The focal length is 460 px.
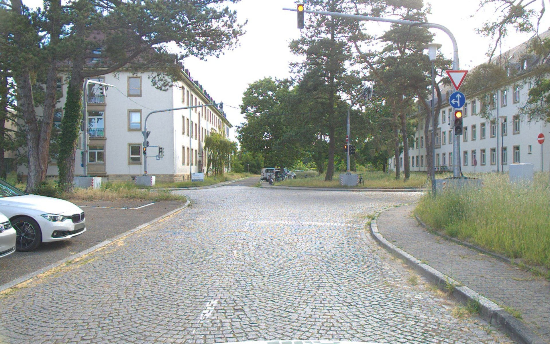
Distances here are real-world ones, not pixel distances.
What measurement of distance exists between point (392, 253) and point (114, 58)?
50.7 feet

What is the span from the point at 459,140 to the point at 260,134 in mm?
34253

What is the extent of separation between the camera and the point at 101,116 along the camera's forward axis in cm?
5003

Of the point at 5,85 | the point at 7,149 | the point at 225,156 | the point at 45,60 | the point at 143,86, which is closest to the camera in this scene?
the point at 45,60

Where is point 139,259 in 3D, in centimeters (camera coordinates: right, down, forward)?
(-247, 153, 819)

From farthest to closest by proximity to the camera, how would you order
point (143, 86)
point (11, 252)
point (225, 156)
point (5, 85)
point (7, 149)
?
point (225, 156) → point (143, 86) → point (7, 149) → point (5, 85) → point (11, 252)

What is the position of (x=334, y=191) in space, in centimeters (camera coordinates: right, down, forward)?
(381, 147, 3201)

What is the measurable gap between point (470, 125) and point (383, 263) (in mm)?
66899

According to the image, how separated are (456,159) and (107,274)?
7392cm

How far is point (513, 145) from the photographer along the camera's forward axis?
56.6 meters

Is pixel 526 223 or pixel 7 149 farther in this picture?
pixel 7 149

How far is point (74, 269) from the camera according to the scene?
779cm

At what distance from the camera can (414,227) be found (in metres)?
12.2

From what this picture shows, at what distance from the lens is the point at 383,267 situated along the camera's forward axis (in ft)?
24.9

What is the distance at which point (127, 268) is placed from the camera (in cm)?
746

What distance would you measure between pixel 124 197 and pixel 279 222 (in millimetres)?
11357

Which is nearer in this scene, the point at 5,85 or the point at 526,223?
the point at 526,223

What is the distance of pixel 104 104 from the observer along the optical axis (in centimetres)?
4978

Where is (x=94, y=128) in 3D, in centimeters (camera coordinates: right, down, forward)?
(-2099, -443, 5259)

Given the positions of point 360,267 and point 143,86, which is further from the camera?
point 143,86

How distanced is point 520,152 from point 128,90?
45.6 meters

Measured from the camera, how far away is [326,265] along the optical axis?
7.63 meters

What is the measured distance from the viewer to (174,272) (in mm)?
7081
